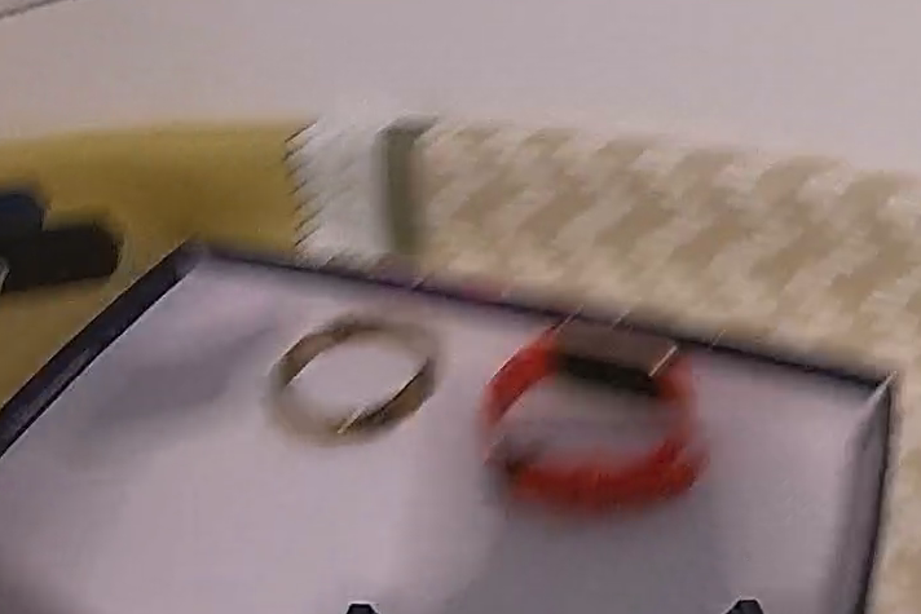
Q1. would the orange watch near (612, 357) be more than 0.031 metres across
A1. Yes

